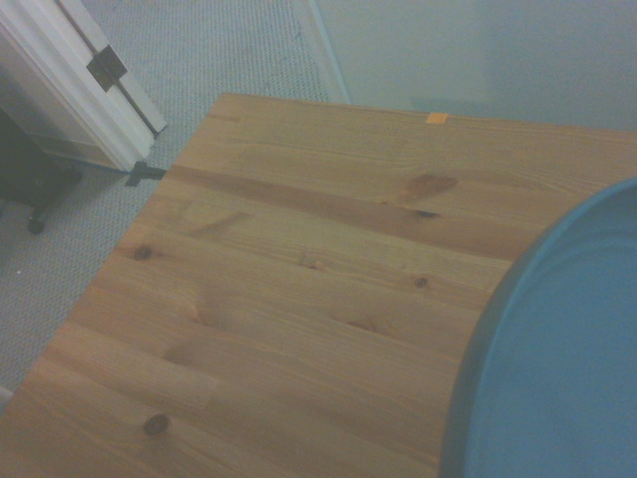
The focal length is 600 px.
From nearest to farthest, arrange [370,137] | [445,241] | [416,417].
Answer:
[416,417]
[445,241]
[370,137]

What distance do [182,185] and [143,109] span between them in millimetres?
1468

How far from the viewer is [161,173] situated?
206.3cm

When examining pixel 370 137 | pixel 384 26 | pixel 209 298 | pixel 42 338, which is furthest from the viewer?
pixel 42 338

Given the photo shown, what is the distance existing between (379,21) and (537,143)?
1.656 feet

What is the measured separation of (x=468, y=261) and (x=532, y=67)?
515 millimetres

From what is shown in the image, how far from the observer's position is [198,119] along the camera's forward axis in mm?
2158

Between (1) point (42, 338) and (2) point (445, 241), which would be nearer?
(2) point (445, 241)

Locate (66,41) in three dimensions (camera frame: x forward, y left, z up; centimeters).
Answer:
(177.7, 72.9, 59.9)

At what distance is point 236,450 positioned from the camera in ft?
1.740

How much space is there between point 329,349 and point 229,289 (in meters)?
0.140

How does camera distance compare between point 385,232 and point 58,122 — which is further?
point 58,122

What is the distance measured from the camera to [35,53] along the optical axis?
5.654 feet

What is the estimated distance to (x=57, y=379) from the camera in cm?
64.4

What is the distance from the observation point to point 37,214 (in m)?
2.108

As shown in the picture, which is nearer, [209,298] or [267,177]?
[209,298]

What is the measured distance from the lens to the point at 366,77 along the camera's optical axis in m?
1.143

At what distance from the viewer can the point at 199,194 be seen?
734mm

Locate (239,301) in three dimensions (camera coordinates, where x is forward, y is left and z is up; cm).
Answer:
(62.2, 7.9, -5.7)

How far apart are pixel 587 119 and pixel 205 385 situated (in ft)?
2.445

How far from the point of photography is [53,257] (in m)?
2.011

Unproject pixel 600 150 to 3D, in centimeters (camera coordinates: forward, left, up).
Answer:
(58.0, -27.2, 9.1)

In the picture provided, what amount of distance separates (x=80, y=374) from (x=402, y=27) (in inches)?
28.73
